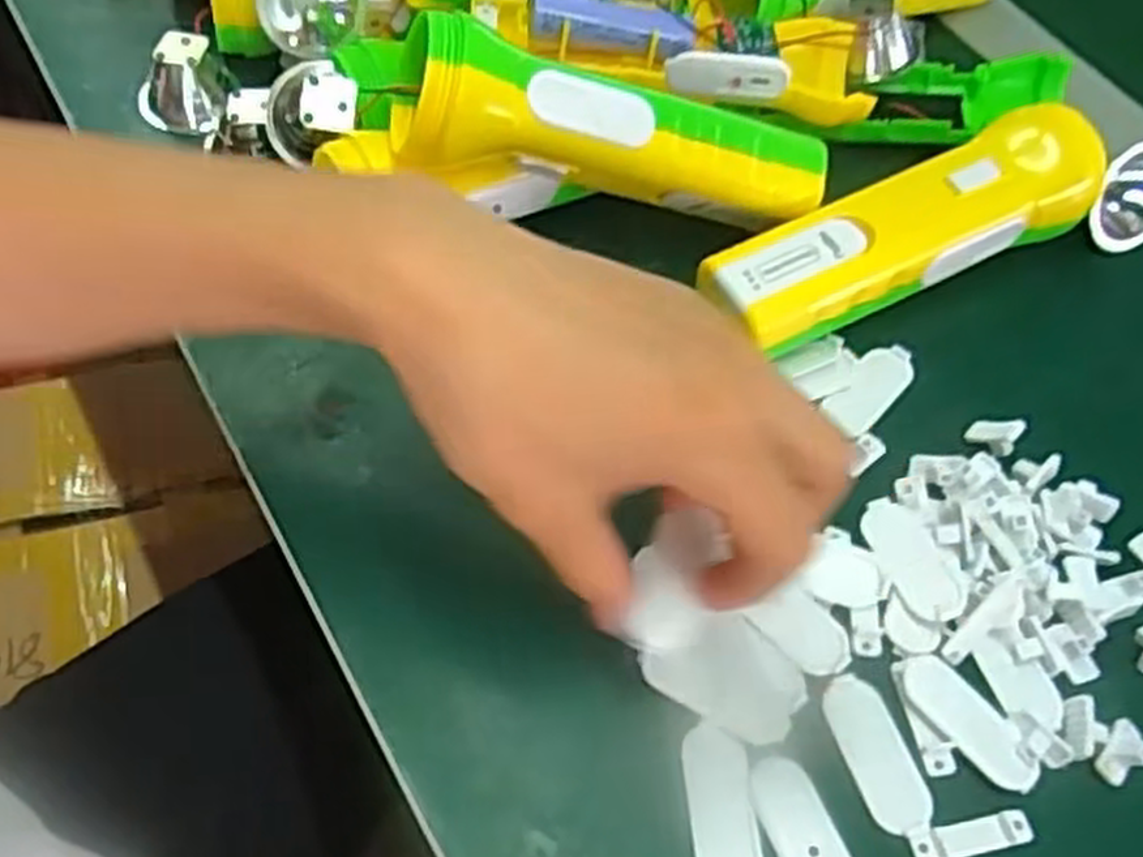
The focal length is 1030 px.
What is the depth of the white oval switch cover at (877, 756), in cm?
31.8
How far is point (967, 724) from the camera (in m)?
0.321
